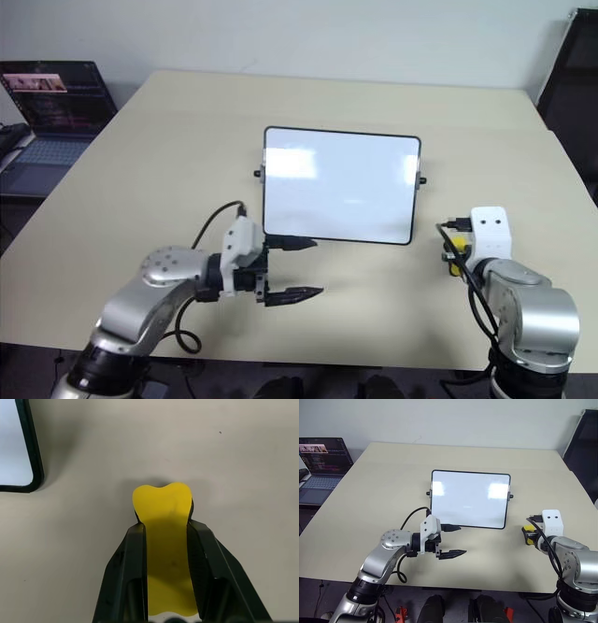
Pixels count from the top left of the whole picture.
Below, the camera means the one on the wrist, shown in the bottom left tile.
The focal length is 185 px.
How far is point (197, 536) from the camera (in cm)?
7.5
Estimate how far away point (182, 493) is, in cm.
9.3
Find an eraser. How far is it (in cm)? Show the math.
Location: (164, 552)
Edges: (162, 486), (167, 612)
Apparent size = √((167 - 162)² + (612 - 486)²) = 126 px
True size ≈ 6.1 cm
Distance from the camera = focal length × true size / apparent size = 185 × 6.1 / 126 = 9.0 cm
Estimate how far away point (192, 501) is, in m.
0.10
